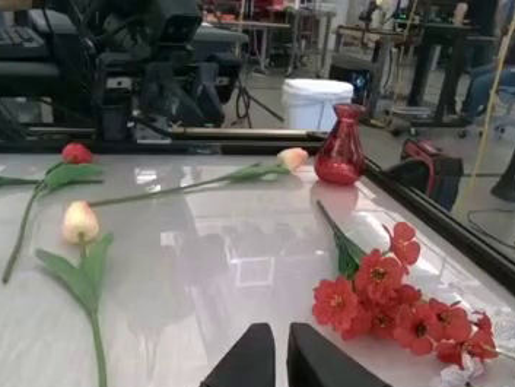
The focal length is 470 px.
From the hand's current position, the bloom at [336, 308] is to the right.
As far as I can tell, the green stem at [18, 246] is 43.5 cm from the camera.
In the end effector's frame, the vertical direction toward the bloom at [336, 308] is down.
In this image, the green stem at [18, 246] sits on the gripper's left.
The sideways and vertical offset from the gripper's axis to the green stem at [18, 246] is 21.5 cm left and 8.2 cm down.
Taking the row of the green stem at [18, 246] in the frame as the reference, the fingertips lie below it.
